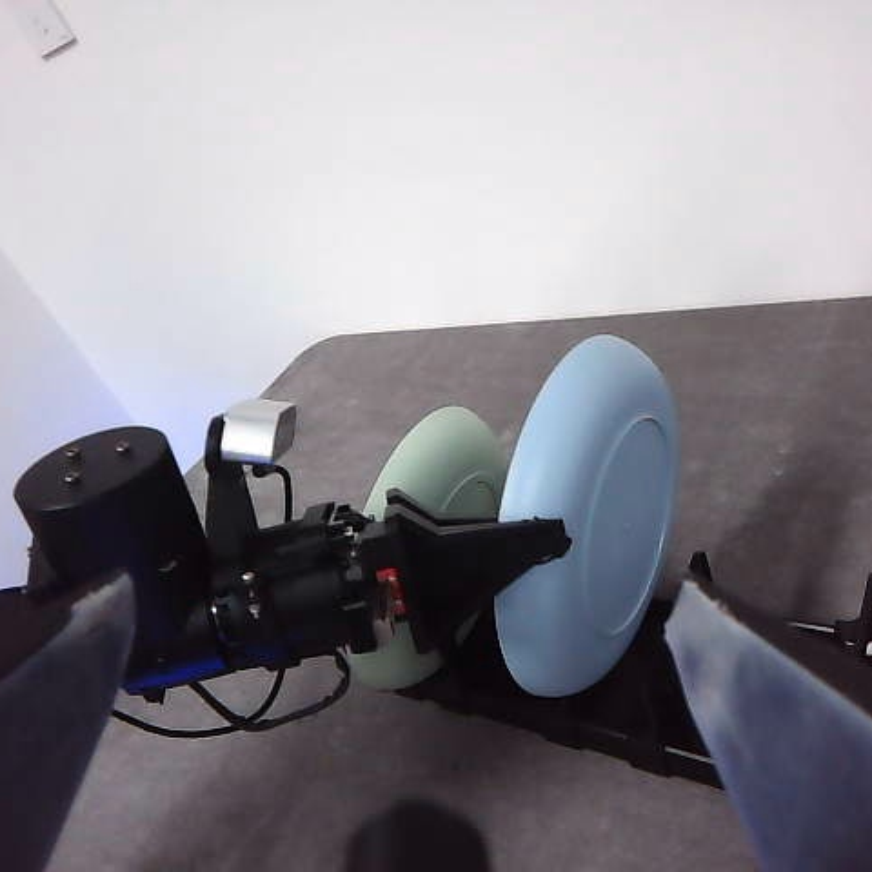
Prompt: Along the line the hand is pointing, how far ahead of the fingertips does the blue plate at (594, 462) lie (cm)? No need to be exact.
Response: 25 cm

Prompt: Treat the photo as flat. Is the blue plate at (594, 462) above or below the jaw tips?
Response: Above

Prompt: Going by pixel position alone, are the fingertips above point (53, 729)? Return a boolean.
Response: True

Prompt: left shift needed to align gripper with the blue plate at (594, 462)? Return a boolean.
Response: False

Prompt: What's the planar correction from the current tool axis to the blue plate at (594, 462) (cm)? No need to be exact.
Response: Right: 9 cm, then down: 8 cm

